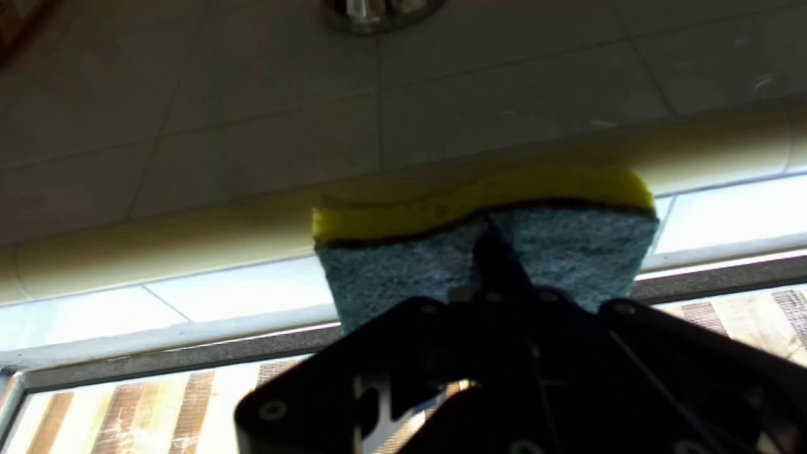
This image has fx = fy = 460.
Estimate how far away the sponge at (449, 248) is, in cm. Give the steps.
Actual size ≈ 11.6 cm
Edge pixels: (320, 260), (655, 231)
Apparent size = √((655 − 320)² + (260 − 231)²) = 336 px
Distance = focal length × actual size ÷ apparent size = 460 × 11.6 ÷ 336 = 15.9 cm
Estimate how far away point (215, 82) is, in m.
0.238
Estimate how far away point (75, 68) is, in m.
0.276
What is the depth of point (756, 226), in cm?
19.0
